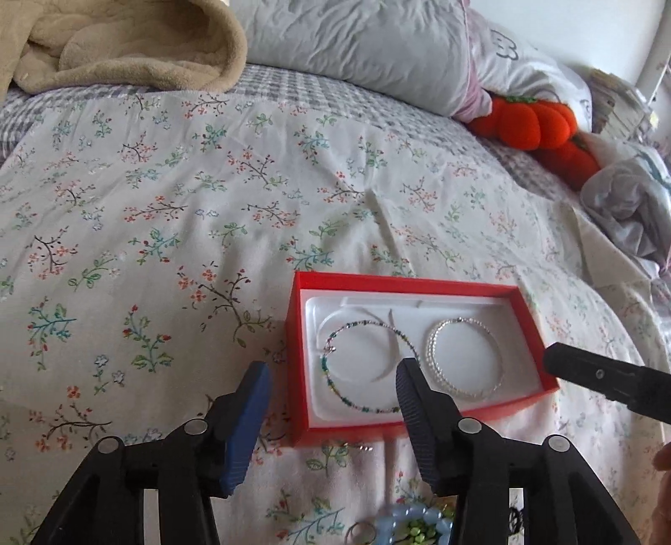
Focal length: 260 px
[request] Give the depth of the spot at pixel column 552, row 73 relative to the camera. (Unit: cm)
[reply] 61.8 cm.
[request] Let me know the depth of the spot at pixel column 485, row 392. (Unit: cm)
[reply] Depth: 18.0 cm.
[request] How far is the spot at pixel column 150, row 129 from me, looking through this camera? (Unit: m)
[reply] The camera is 0.317 m from the spot at pixel column 150, row 129.
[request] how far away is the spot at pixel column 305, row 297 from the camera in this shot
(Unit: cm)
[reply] 18.6 cm from the camera.
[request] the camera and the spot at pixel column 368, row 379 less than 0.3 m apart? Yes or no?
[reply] yes
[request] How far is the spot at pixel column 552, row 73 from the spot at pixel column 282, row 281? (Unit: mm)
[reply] They're about 1035 mm apart.
